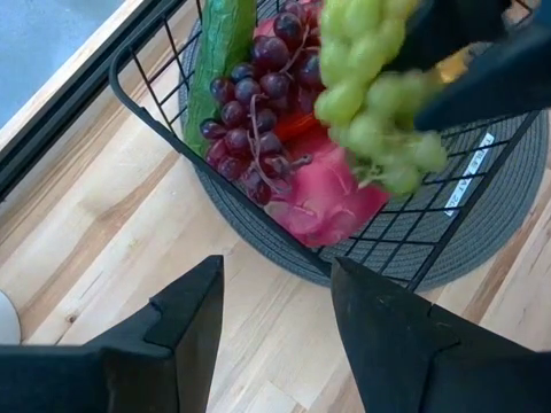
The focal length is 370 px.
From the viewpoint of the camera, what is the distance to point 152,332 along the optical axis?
0.201 feet

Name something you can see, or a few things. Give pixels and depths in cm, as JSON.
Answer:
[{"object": "pink dragon fruit", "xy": [334, 189], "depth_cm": 25.9}, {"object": "cucumber", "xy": [222, 47], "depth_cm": 24.5}]

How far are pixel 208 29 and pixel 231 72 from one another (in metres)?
0.031

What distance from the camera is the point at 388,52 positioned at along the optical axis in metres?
0.204

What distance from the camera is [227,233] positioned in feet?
1.095

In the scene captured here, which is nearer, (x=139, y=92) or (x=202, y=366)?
(x=202, y=366)

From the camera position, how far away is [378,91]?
0.697ft

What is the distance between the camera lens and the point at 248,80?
0.773 ft

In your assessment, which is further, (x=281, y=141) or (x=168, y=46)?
(x=168, y=46)

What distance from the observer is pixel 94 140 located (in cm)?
32.9

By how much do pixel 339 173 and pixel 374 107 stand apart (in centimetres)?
5.5

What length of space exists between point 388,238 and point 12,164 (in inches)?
13.35

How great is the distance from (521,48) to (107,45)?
0.318 m

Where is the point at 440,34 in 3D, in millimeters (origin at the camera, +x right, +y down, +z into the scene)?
(84, -88, 197)

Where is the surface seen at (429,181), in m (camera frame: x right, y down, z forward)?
(0.148, -0.024, 0.369)

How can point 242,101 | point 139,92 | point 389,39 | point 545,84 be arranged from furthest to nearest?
1. point 139,92
2. point 242,101
3. point 389,39
4. point 545,84

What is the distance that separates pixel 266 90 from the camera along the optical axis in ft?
0.797

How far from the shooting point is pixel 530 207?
1.259ft
